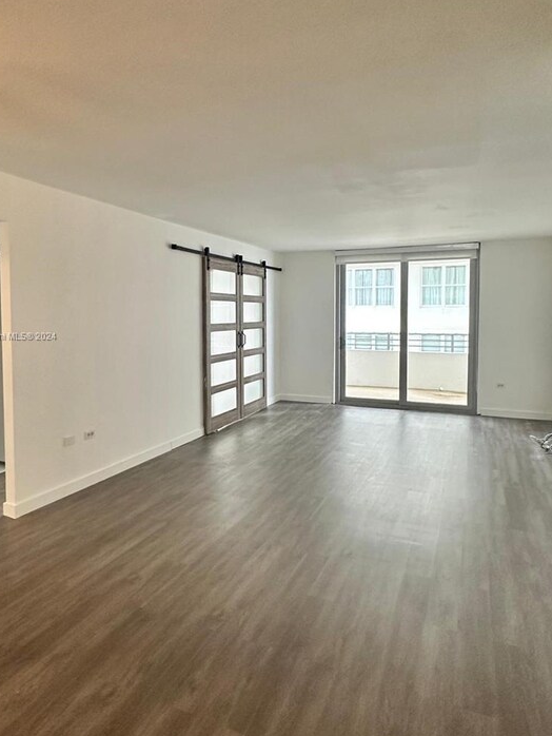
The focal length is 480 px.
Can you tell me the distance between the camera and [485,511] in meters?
3.92

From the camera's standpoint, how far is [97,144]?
284cm

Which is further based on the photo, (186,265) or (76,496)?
(186,265)

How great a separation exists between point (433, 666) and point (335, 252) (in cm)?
667

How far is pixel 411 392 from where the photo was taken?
26.4 ft

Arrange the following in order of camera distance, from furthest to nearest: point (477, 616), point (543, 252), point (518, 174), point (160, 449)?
point (543, 252) > point (160, 449) > point (518, 174) > point (477, 616)

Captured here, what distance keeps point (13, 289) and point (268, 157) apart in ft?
7.02

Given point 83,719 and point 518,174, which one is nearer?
point 83,719

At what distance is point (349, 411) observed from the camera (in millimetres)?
7762

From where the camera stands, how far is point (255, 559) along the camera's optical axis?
3156 mm

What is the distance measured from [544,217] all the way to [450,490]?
3.22 metres

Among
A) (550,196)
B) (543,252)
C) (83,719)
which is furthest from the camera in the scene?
(543,252)

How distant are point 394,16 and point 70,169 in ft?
8.39

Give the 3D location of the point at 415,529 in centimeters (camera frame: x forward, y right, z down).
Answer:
(357, 99, 114)

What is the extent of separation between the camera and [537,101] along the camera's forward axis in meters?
2.31

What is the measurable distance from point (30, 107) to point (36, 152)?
29.3 inches

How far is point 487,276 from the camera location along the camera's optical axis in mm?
7217

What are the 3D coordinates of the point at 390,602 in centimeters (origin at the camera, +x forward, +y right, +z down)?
(272, 61, 126)

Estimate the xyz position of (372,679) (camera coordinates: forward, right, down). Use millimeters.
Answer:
(2167, 406, 1319)

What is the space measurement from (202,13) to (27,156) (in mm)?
2032

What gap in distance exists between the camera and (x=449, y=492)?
4.31 m

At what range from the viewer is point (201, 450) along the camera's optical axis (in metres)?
5.58

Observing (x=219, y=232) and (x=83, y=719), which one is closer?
(x=83, y=719)
